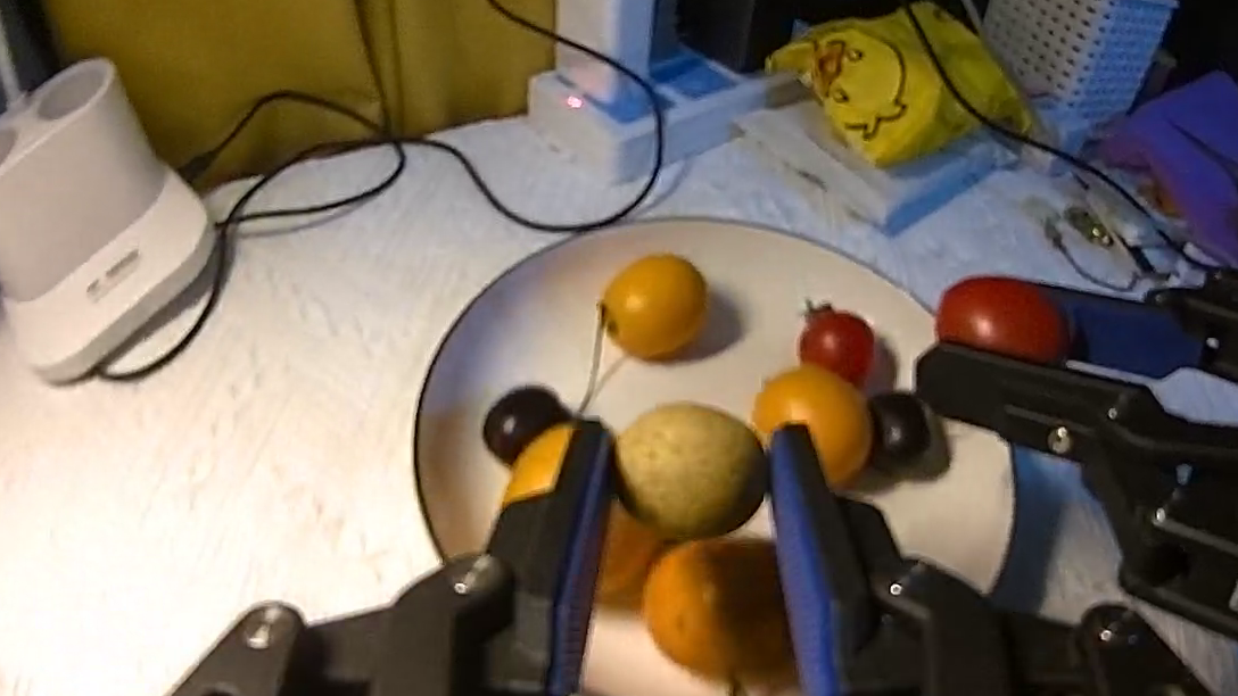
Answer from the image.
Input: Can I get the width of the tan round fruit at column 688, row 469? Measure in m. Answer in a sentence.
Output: From the image, the width of the tan round fruit at column 688, row 469 is estimated at 0.024 m.
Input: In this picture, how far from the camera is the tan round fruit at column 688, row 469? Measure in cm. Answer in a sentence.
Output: The distance between the lens and the tan round fruit at column 688, row 469 is 10.8 cm.
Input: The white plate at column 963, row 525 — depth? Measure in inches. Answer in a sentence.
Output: The depth of the white plate at column 963, row 525 is 7.3 in.
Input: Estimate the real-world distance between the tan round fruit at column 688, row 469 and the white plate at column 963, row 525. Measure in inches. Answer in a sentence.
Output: distance from the tan round fruit at column 688, row 469 to the white plate at column 963, row 525 is roughly 4.7 in
